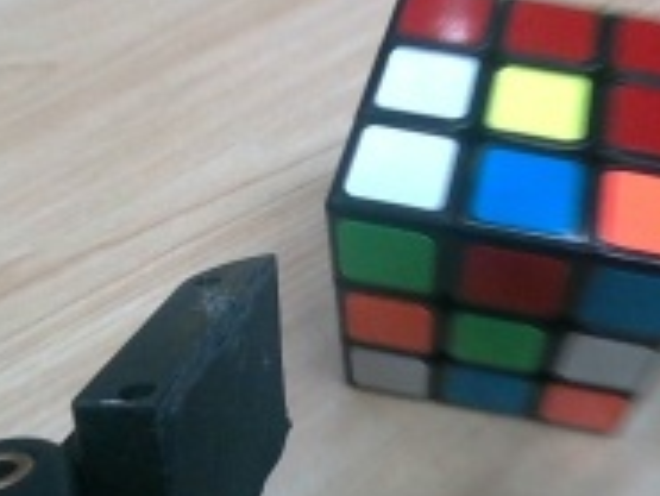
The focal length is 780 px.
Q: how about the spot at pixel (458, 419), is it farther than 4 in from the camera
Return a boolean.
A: true
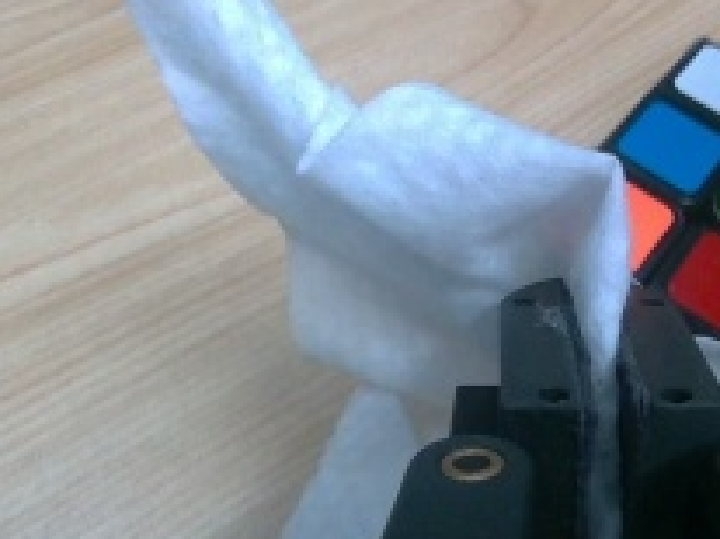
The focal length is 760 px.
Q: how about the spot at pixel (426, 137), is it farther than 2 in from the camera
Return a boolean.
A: true
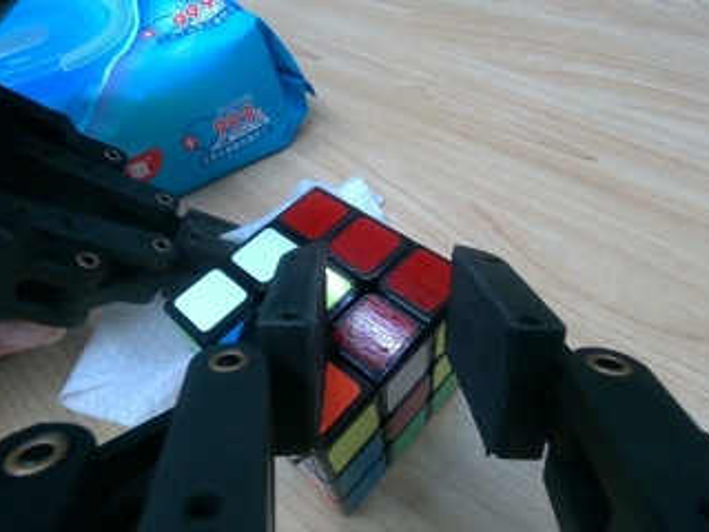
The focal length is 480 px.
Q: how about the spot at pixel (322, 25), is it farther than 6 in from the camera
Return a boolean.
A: true
